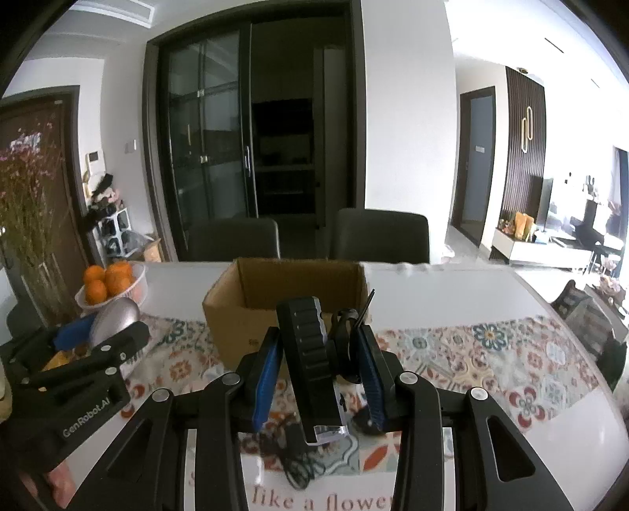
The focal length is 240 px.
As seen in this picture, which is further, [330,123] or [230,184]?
[230,184]

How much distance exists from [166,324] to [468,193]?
3.96 m

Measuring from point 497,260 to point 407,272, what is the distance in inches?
93.63

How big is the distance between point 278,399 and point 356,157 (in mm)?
1358

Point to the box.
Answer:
[232,311]

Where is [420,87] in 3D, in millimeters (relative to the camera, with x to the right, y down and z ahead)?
(625, -1119, 1062)

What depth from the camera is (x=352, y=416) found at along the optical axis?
31.5 centimetres

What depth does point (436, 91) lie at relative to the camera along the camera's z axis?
41.86 inches

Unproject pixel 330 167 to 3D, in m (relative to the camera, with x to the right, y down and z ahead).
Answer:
(0.084, -0.716, 1.572)

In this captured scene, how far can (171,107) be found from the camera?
1234mm

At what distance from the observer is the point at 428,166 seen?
1318mm

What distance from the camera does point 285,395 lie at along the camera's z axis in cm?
35.3

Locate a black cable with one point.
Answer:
(295, 460)

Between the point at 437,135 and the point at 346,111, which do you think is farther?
the point at 346,111

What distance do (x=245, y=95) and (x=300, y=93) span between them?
0.38 m

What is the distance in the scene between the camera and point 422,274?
0.67 meters

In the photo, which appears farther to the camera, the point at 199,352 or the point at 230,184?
the point at 230,184

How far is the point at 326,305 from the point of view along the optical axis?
18.22 inches

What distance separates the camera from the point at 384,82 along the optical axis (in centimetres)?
107.4
